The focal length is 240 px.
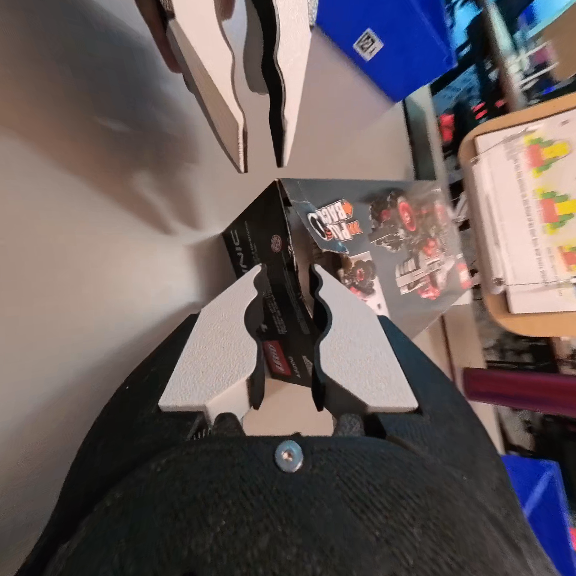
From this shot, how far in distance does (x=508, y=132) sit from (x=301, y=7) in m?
0.428

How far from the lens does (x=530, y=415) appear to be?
177.0 centimetres

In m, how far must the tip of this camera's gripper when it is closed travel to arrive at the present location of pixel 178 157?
0.143

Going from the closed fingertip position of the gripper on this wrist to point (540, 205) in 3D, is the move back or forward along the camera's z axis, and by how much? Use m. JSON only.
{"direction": "forward", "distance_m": 0.188}

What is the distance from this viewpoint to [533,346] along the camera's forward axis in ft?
4.080

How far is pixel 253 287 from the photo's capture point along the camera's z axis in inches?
4.30

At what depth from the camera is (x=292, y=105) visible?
135 millimetres

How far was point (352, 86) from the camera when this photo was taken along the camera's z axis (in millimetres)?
402

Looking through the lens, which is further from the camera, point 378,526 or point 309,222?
point 309,222

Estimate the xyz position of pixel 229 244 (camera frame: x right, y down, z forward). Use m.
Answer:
(-0.051, -0.037, 0.211)

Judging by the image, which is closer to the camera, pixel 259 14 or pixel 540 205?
pixel 259 14

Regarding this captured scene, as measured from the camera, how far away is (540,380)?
0.373 meters

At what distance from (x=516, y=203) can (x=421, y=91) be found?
44.1 centimetres

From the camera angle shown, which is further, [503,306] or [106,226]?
[503,306]

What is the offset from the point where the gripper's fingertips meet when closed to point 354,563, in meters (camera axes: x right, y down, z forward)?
(0.010, 0.057, -0.115)

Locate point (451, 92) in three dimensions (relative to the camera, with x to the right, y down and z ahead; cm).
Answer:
(146.8, -175.4, 217.2)

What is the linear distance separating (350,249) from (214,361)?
124 mm

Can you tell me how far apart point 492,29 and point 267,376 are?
2.302m

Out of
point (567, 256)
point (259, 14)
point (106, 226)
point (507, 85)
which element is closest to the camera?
point (259, 14)

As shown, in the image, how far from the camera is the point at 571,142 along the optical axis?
1.106ft

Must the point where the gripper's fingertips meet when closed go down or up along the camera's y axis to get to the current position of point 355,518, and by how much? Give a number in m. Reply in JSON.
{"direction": "down", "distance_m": 0.054}

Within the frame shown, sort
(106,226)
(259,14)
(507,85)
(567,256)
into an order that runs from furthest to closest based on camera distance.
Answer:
(507,85), (567,256), (106,226), (259,14)

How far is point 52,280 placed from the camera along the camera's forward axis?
5.70 inches

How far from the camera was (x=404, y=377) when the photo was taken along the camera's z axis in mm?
70

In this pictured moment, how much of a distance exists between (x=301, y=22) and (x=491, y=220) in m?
0.382

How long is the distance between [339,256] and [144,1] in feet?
0.541

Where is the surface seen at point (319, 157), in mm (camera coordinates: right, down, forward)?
(42, -173, 319)
